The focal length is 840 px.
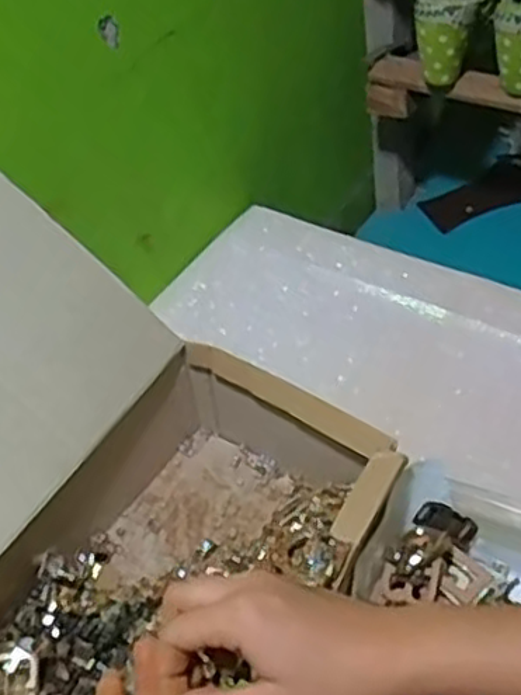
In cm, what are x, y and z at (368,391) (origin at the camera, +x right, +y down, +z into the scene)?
(9.3, 3.7, 72.4)

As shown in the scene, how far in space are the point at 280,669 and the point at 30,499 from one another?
0.256 m

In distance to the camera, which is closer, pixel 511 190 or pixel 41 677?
pixel 41 677

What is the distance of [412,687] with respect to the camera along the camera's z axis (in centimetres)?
37.4

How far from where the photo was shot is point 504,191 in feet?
3.715

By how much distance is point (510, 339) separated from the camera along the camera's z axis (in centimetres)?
74.6

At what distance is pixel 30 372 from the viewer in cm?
60.3

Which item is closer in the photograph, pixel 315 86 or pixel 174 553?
pixel 174 553

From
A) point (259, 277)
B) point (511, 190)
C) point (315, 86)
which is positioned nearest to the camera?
point (259, 277)

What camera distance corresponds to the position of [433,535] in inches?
23.06

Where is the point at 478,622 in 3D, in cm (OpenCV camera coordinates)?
(9.7, 12.2, 38.1)

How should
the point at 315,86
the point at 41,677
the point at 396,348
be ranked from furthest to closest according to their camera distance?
1. the point at 315,86
2. the point at 396,348
3. the point at 41,677

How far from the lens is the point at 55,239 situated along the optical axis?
629mm

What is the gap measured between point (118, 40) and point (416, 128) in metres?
0.628

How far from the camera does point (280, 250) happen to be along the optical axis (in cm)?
87.4

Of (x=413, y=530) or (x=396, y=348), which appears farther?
(x=396, y=348)

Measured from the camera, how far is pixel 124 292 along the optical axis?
2.097ft

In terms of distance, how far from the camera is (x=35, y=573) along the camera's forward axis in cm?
60.2

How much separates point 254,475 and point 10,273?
0.808 feet

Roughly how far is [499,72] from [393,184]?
0.935 feet

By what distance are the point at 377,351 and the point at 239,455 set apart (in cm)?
15.6

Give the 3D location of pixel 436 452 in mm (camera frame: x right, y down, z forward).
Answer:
(143, 85, 686)

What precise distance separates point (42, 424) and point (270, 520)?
183 millimetres
